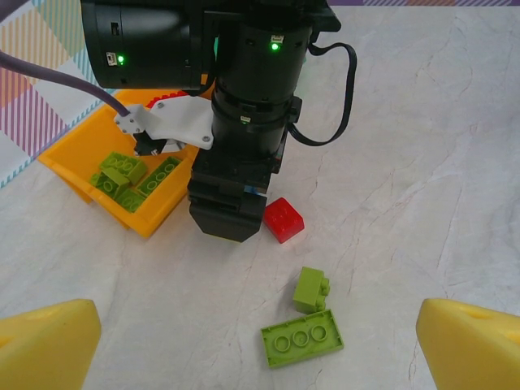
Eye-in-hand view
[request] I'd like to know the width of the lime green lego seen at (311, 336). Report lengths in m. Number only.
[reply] 0.032
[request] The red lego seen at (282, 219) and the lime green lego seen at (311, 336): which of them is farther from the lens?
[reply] red lego
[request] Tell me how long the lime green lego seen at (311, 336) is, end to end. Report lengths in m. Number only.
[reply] 0.064
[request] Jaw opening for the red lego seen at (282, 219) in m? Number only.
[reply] 0.033
